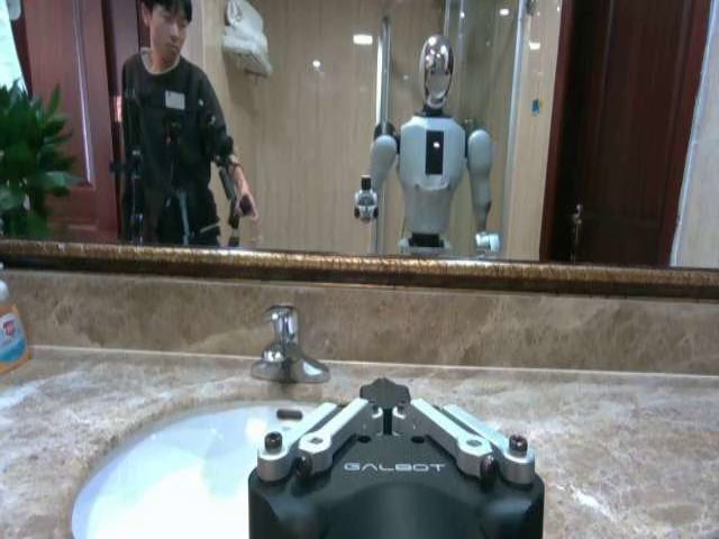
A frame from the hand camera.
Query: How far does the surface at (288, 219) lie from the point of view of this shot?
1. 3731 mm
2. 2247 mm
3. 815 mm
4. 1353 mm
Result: 2. 2247 mm
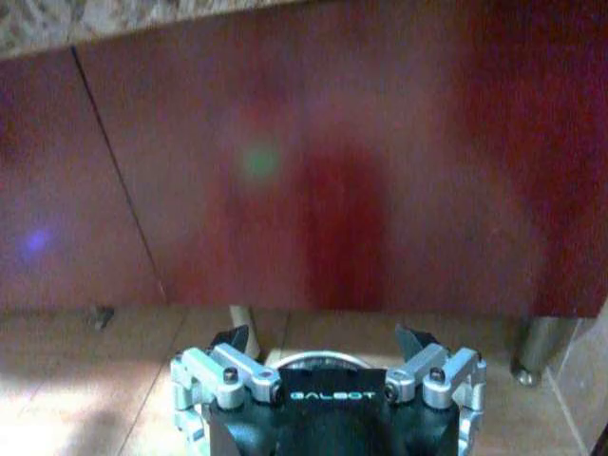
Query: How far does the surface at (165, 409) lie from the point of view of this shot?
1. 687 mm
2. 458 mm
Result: 1. 687 mm
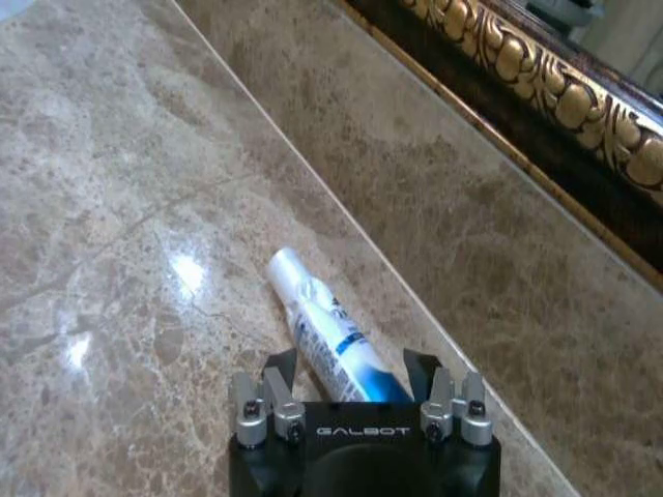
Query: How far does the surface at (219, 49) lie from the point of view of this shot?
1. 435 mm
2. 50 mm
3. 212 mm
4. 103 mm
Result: 1. 435 mm
